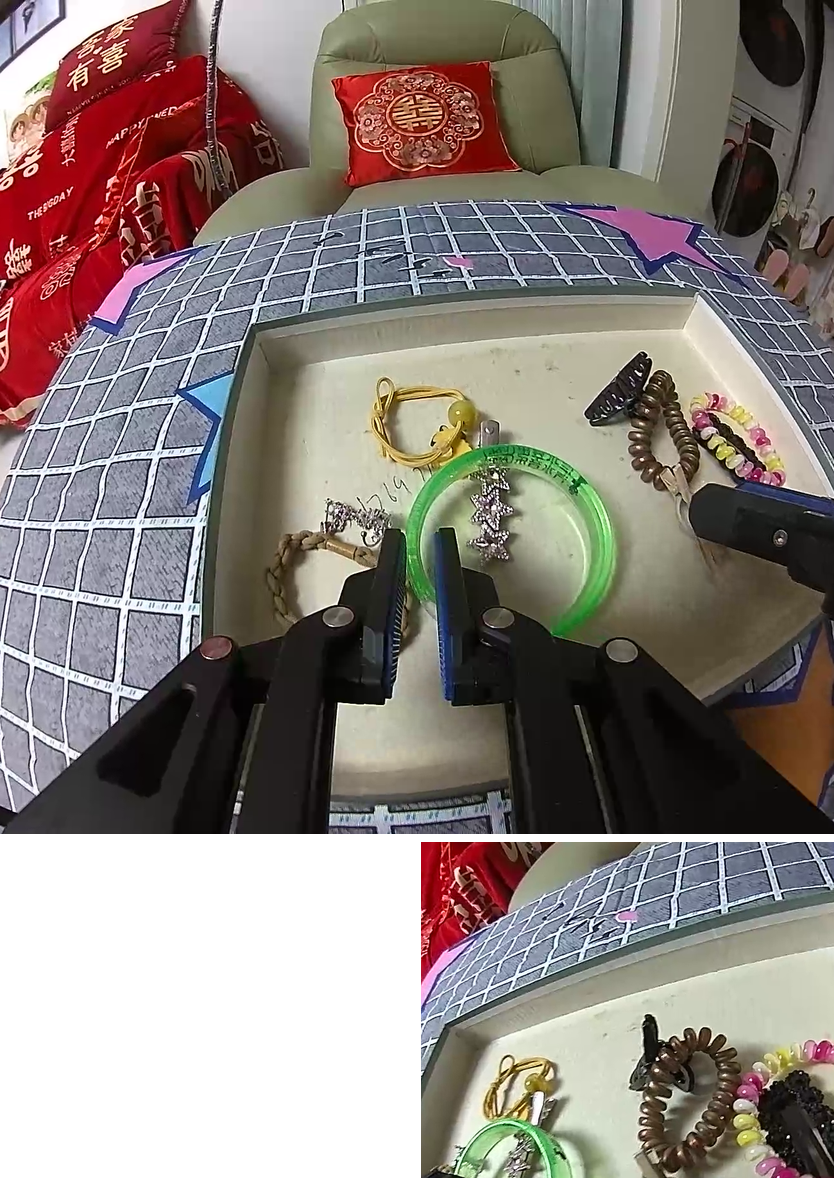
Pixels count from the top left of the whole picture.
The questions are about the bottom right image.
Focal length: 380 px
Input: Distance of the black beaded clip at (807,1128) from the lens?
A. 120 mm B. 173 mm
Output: A
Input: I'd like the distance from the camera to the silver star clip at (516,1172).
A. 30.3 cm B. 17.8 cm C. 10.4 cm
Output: B
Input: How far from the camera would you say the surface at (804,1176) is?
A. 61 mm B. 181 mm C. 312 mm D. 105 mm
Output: D
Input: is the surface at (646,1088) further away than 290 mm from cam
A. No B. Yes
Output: A
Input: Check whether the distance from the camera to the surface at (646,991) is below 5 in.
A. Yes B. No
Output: B
